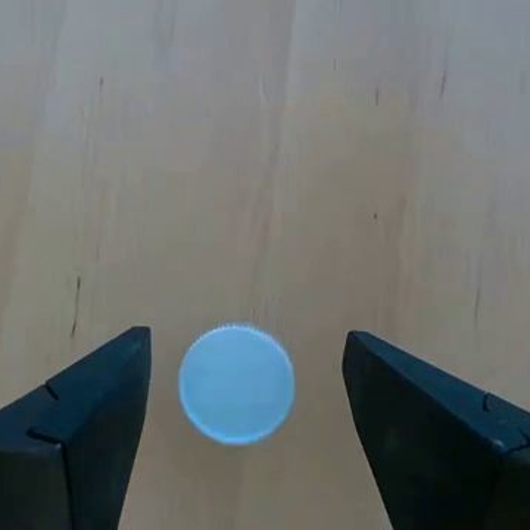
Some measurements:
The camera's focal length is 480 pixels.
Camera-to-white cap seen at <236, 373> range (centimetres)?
10.8

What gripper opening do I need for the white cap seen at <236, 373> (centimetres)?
2.6

